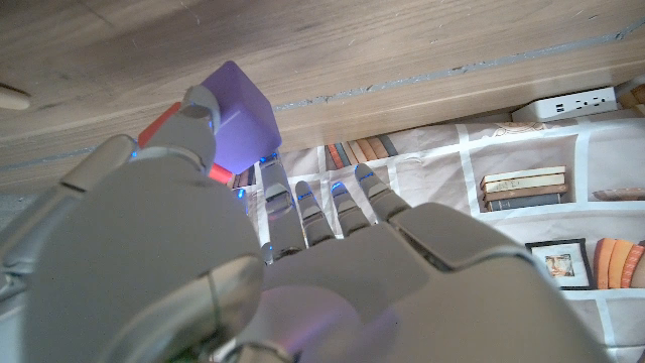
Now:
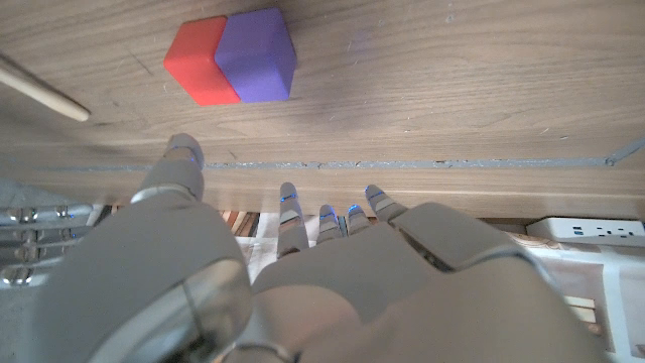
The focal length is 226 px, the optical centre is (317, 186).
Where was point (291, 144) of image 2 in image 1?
[298, 82]
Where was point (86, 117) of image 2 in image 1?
[26, 103]
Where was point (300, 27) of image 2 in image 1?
out of view
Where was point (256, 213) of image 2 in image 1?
hidden
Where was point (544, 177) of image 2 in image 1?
[551, 64]
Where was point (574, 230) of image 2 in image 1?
[557, 108]
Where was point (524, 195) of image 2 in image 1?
[524, 84]
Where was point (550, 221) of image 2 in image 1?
[536, 104]
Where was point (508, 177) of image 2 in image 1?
[516, 71]
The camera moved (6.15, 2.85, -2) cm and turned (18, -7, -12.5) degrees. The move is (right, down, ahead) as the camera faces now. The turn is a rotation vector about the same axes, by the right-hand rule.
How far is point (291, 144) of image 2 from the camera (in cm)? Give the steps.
Same point in image 1: (298, 82)
Lens distortion: small, but non-square pixels can throw off triangulation
Depth ≈ 30.6 cm
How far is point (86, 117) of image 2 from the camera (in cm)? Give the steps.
Same point in image 1: (26, 103)
Lens distortion: small, but non-square pixels can throw off triangulation
Depth ≈ 29.2 cm
